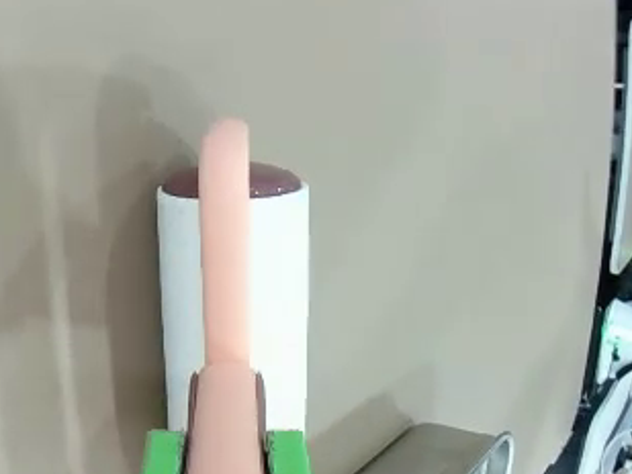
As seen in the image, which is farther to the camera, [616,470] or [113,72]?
[616,470]

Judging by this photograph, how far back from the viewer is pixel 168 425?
0.236m

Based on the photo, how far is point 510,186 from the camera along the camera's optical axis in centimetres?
50.2

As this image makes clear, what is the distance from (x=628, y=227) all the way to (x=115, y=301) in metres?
1.694

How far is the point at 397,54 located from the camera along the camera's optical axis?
0.337m

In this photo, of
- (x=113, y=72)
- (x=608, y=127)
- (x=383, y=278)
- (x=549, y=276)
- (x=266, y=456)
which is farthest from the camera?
(x=608, y=127)

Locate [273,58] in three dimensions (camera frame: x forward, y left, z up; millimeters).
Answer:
(258, 14, 63)

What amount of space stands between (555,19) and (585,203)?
23.8 cm

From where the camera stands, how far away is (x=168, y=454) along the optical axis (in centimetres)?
13.5

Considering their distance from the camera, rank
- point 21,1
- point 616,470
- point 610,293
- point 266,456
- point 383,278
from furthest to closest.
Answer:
point 616,470 → point 610,293 → point 383,278 → point 21,1 → point 266,456

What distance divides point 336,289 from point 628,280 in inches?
68.38

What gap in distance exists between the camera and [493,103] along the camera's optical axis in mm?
455

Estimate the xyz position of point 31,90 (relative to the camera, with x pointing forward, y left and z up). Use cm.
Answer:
(17.6, 7.1, 3.8)

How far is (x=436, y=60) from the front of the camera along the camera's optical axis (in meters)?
0.375

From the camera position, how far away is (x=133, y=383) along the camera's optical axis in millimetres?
221

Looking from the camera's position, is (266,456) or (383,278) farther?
(383,278)

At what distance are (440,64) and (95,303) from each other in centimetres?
24.2

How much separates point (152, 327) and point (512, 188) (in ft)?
1.131

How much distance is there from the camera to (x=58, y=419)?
0.197 m

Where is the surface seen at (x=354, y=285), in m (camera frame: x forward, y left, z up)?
(0.332, -0.018, -0.021)

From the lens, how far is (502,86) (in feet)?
1.517

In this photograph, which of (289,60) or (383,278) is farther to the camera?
(383,278)

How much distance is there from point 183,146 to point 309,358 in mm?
122
